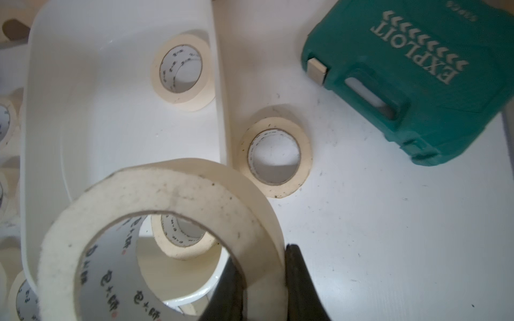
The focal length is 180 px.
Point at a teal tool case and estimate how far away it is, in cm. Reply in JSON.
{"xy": [429, 54], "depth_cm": 23.3}
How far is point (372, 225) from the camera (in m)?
0.273
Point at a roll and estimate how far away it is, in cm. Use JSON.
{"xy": [270, 126], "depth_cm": 27.5}
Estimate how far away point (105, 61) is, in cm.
37.5
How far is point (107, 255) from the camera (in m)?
0.091
